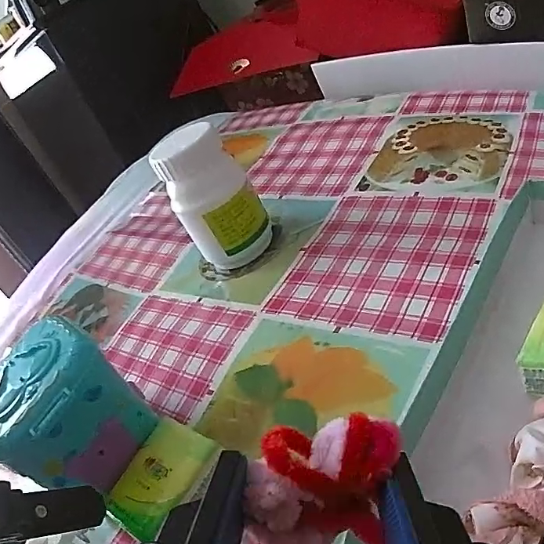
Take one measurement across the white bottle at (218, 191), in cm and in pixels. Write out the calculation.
True size ≈ 5.5 cm
Endpoints: (178, 217), (245, 175)
Apparent size = √((245 − 178)² + (217 − 175)²) = 79 px
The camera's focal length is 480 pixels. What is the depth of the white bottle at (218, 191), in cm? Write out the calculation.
Distance from the camera = focal length × true size ÷ apparent size = 480 × 5.5 ÷ 79 = 33.4 cm
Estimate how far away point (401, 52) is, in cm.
45.8
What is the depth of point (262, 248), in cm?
34.9
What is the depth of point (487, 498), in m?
0.17
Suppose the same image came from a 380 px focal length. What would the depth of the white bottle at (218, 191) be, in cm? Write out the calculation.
Distance from the camera = focal length × true size ÷ apparent size = 380 × 5.5 ÷ 79 = 26.5 cm
